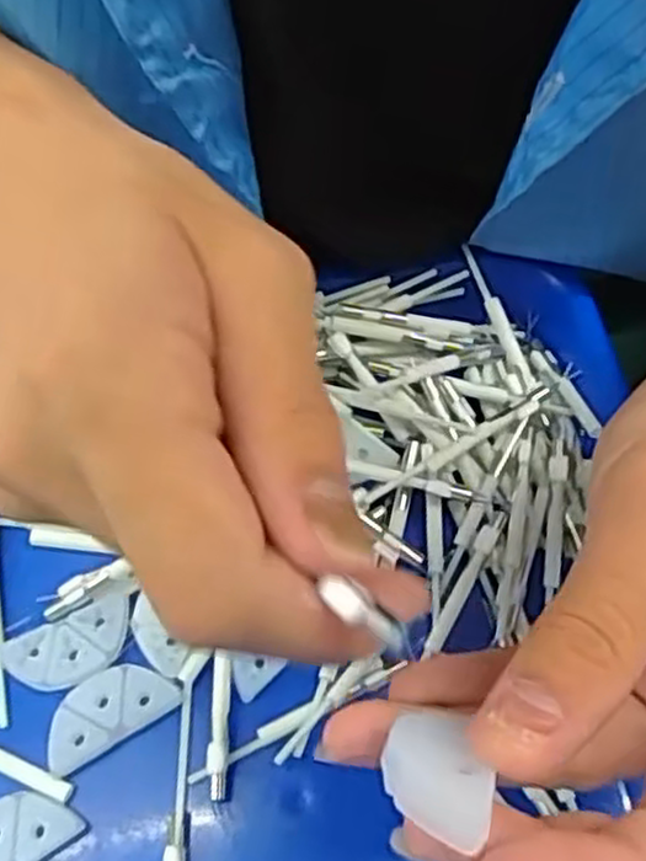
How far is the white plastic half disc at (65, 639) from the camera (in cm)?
26.2
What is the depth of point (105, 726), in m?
0.25
